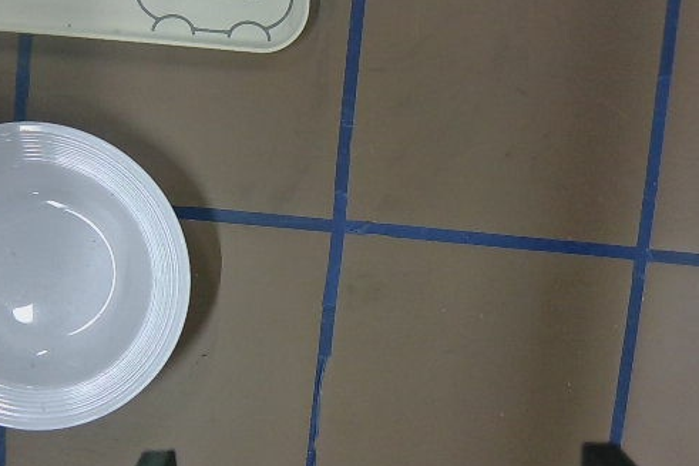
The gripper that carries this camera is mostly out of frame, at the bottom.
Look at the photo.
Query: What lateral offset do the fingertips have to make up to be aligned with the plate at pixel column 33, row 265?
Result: 0.235 m left
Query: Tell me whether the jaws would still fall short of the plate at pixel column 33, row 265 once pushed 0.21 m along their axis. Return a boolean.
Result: True
